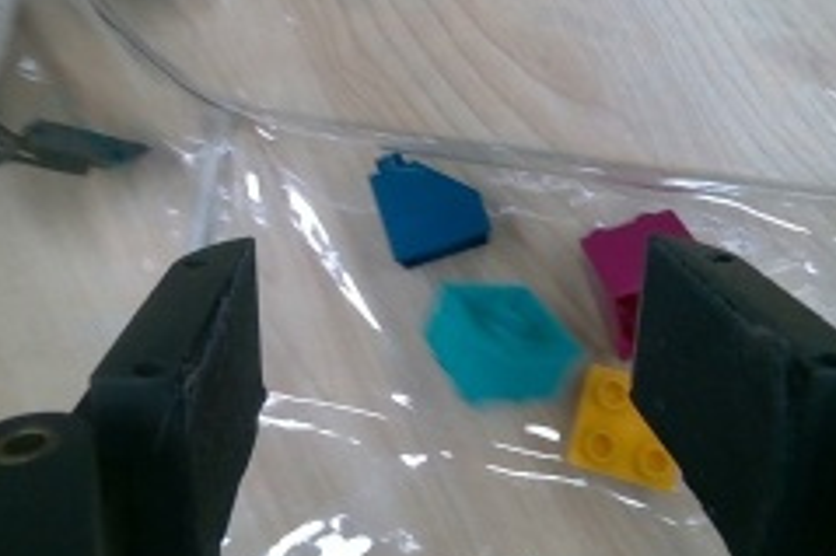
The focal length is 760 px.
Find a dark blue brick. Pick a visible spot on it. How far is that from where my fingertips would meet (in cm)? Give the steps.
Where the fingertips would meet: pixel (443, 282), depth: about 11.2 cm
Dark blue brick: pixel (428, 208), depth: about 23.3 cm
Ahead = object depth - fingertip depth = 23.3 - 11.2 = 12.1 cm
Right of the fingertips: about 0.5 cm
Down from the fingertips: about -1.6 cm
Straight-line distance = sqrt(ahead^2 + right^2 + down^2) = sqrt(12.1^2 + 0.5^2 + (-1.6)^2) = 12.2 cm
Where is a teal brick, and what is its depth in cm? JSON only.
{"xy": [501, 340], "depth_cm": 23.8}
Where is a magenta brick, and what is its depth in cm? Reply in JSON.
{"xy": [624, 253], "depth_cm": 23.6}
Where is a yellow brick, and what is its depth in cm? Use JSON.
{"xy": [613, 431], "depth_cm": 22.8}
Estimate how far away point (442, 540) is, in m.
0.25
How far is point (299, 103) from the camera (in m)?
0.28
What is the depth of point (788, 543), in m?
0.07
